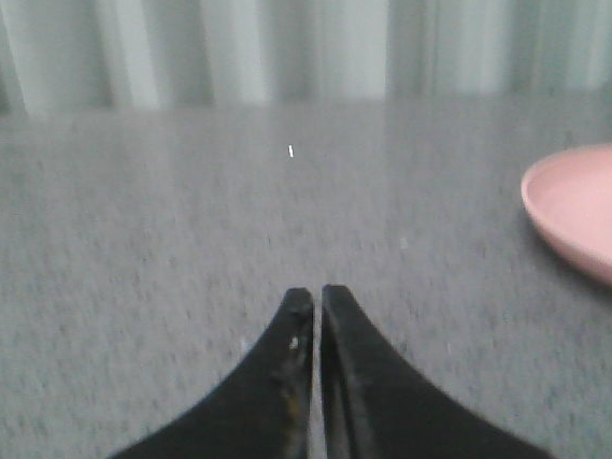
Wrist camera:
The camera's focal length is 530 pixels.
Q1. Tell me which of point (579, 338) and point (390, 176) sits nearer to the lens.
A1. point (579, 338)

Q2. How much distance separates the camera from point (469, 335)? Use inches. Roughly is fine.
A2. 9

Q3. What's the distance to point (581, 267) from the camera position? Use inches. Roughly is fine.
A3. 10

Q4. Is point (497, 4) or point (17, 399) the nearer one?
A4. point (17, 399)

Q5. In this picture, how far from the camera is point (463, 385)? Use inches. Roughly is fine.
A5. 8

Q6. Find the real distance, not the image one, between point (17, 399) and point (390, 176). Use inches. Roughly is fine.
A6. 11

